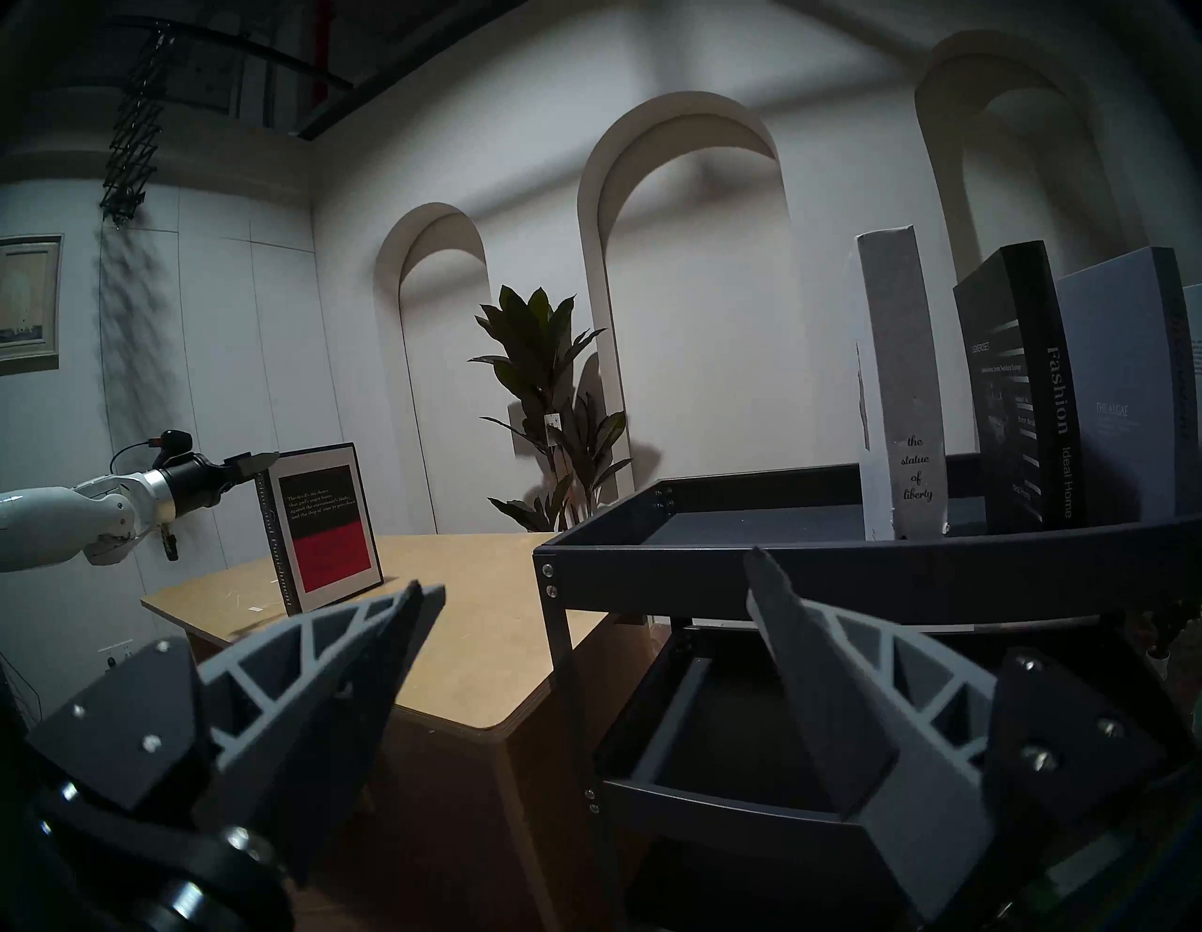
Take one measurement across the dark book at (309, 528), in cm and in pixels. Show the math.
True span ≈ 17.0 cm
Opposite edges: (267, 538), (368, 516)
Apparent span = √((368 − 267)² + (538 − 516)²) = 103 px
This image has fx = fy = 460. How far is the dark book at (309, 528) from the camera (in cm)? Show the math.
Depth = focal length × true span / apparent span = 460 × 17.0 / 103 = 75.9 cm
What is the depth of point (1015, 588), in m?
0.253
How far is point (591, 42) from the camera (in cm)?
165.0
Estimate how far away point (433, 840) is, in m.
1.077
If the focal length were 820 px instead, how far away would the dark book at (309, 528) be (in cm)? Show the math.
Depth = focal length × true span / apparent span = 820 × 17.0 / 103 = 135.3 cm
